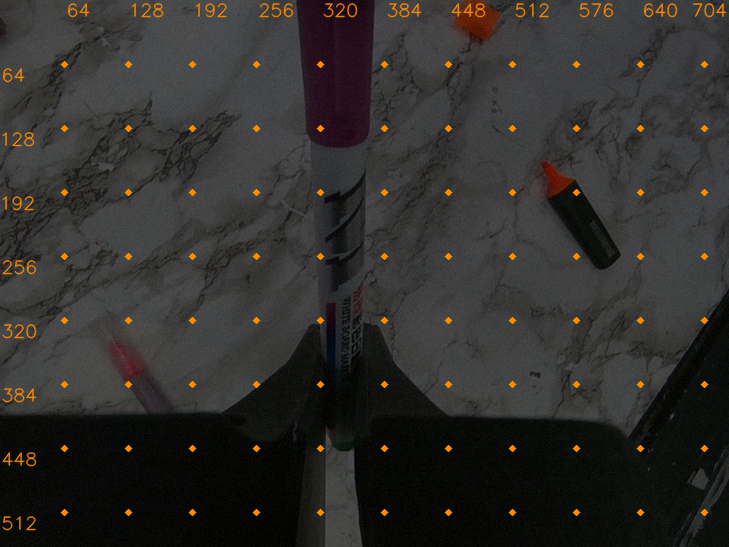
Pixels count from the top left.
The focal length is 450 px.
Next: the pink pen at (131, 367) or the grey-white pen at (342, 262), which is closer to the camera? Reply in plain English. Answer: The grey-white pen.
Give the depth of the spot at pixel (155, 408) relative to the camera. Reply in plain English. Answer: 256 mm or so.
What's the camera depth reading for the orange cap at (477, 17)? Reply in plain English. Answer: About 356 mm.
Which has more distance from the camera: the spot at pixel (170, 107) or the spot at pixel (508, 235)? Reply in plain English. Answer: the spot at pixel (508, 235)
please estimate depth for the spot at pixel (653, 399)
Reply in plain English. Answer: 359 mm, roughly.
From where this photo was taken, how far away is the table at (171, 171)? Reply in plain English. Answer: Somewhere near 289 mm.
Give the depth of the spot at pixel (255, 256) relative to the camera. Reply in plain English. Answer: Looks like 294 mm.
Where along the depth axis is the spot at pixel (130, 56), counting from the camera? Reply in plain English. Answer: Roughly 294 mm from the viewpoint.
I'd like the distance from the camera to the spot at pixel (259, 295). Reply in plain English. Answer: Approximately 291 mm.
